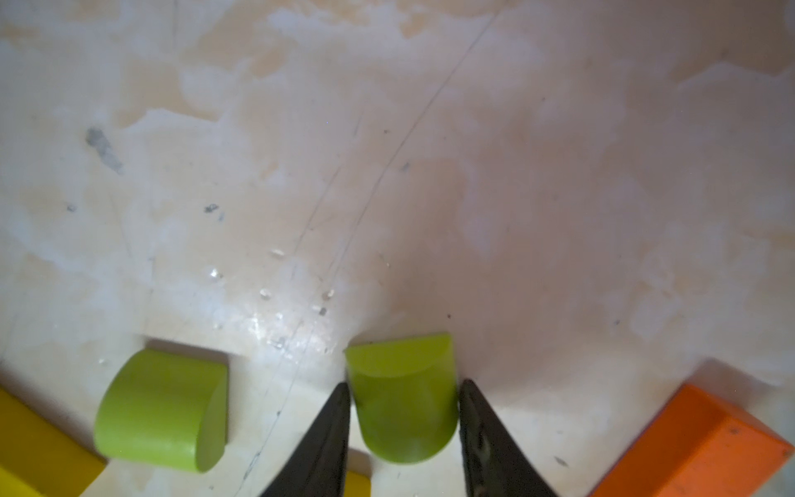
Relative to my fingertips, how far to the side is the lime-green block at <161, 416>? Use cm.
left: 7.1 centimetres
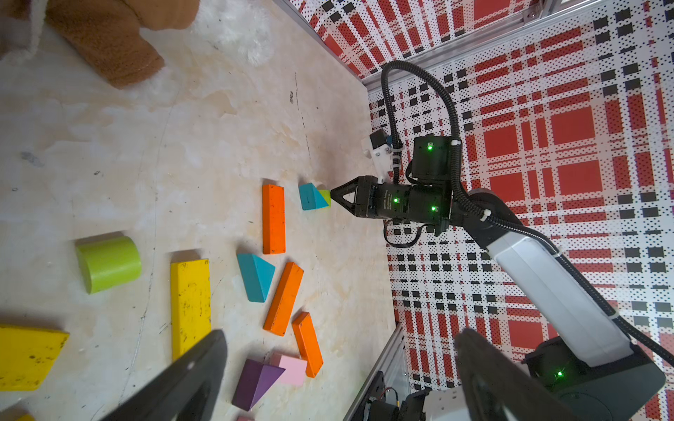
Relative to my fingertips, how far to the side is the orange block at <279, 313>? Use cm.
left: 8.0 centimetres
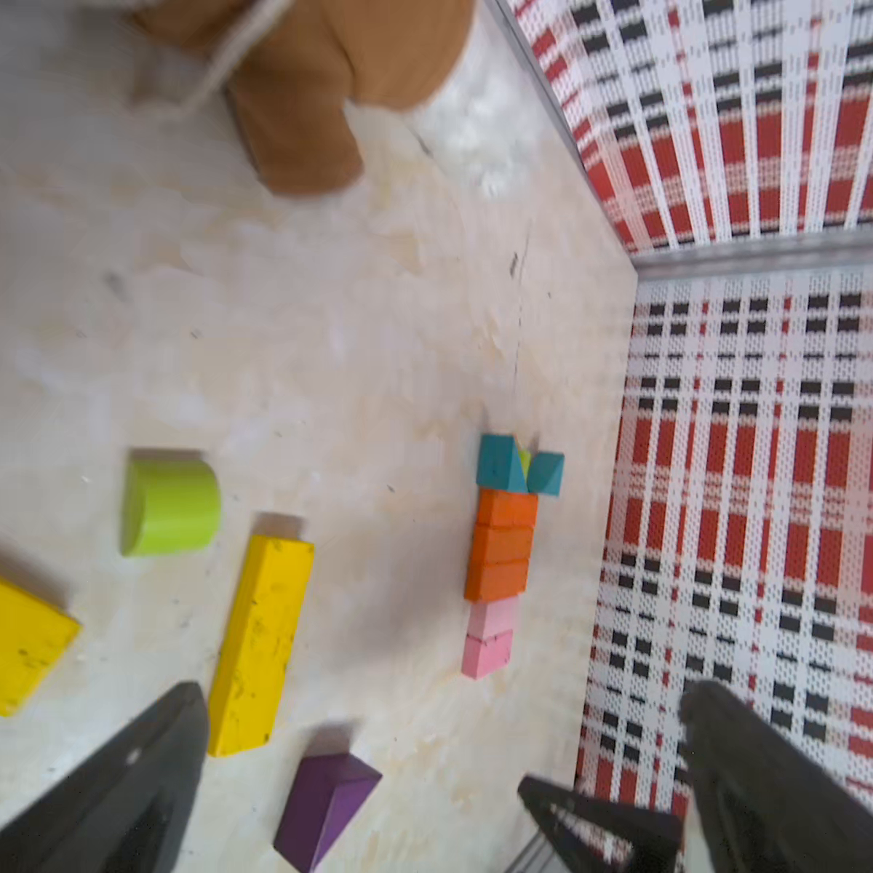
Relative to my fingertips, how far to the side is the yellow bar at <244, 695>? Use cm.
left: 8.9 centimetres
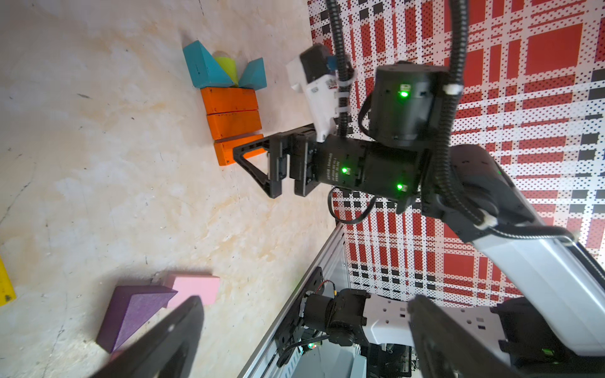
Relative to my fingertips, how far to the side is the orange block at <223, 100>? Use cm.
left: 10.5 centimetres
